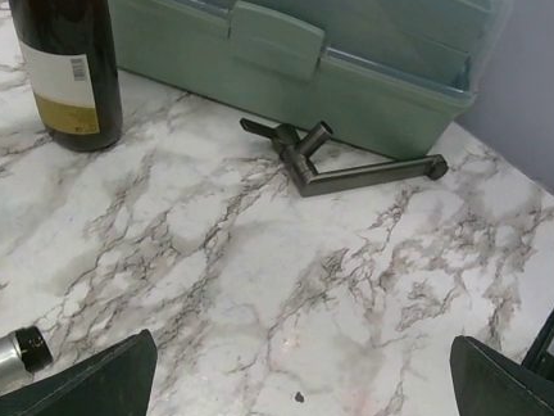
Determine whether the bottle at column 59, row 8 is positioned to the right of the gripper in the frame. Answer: No.
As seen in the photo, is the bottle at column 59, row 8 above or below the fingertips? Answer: Above.
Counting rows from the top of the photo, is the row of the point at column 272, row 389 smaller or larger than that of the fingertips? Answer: Larger.
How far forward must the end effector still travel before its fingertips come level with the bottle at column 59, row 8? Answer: 13.0 inches.
